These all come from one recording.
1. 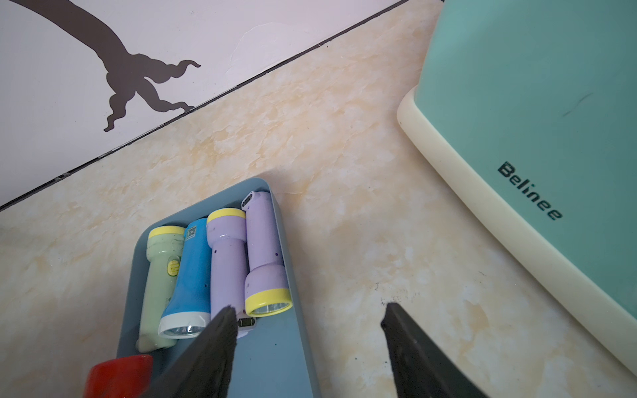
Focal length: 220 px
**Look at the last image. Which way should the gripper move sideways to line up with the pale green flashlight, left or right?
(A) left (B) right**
(A)

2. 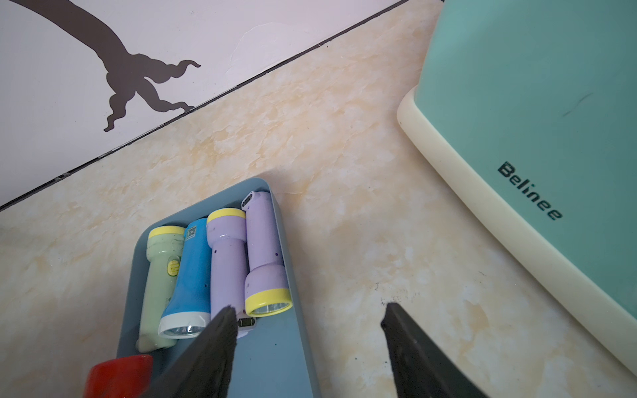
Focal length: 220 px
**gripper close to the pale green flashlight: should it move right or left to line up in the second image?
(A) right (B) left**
(B)

